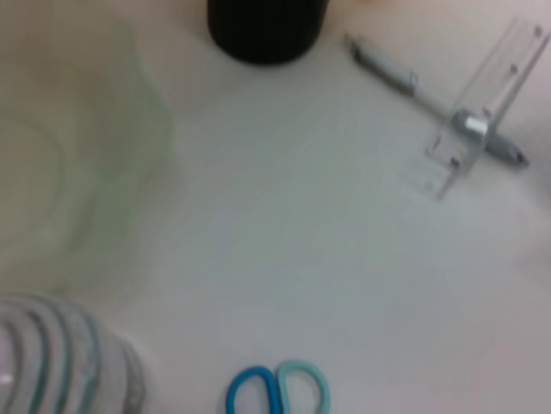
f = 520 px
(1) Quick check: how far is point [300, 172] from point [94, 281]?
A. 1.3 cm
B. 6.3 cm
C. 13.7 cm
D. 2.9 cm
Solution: C
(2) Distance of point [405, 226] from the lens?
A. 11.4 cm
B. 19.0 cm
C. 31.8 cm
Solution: C
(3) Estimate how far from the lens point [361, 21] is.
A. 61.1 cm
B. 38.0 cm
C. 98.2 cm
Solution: B
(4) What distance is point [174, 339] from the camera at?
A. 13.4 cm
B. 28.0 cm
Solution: B
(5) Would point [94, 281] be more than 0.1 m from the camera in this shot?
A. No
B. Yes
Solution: B
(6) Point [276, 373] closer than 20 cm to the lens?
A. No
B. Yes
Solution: A
